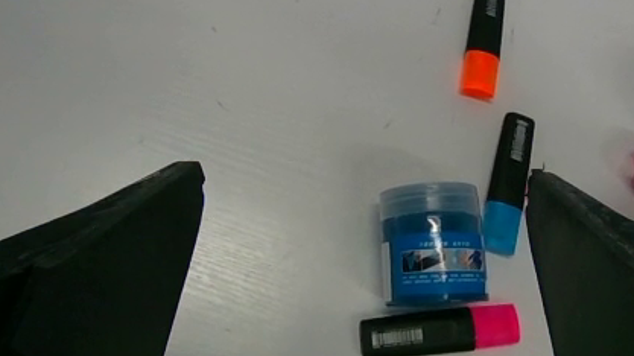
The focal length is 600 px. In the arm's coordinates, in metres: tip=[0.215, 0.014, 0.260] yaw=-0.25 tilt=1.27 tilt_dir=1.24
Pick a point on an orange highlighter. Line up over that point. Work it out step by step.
Orange highlighter: at (481, 63)
Spot straight below the gripper: (271, 281)
Gap right in the image ≈ 0.142 m
Gap up in the image ≈ 0.162 m
Image right, in the arm's axes = (cos(yaw), sin(yaw)) = (cos(-0.25), sin(-0.25)) = (0.969, -0.247)
Image up, in the arm's axes = (-sin(yaw), cos(yaw)) = (0.247, 0.969)
Move = gap right × image right + gap up × image up = 0.142 × (0.969, -0.247) + 0.162 × (0.247, 0.969) = (0.178, 0.122) m
New position = tip + move = (0.215, 0.014) + (0.178, 0.122) = (0.393, 0.136) m
Distance to move = √(0.178² + 0.122²) = 0.216 m
Lined up before the move (within 0.02 m)? 0.216 ≥ 0.02, so no
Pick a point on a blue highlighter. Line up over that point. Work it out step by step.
Blue highlighter: at (511, 168)
Spot straight below the gripper: (271, 281)
Gap right in the image ≈ 0.163 m
Gap up in the image ≈ 0.083 m
Image right, in the arm's axes = (cos(yaw), sin(yaw)) = (cos(-0.25), sin(-0.25)) = (0.969, -0.247)
Image up, in the arm's axes = (-sin(yaw), cos(yaw)) = (0.247, 0.969)
Move = gap right × image right + gap up × image up = 0.163 × (0.969, -0.247) + 0.083 × (0.247, 0.969) = (0.178, 0.040) m
New position = tip + move = (0.215, 0.014) + (0.178, 0.040) = (0.393, 0.054) m
Distance to move = √(0.178² + 0.040²) = 0.182 m
Lined up before the move (within 0.02 m)? 0.182 ≥ 0.02, so no
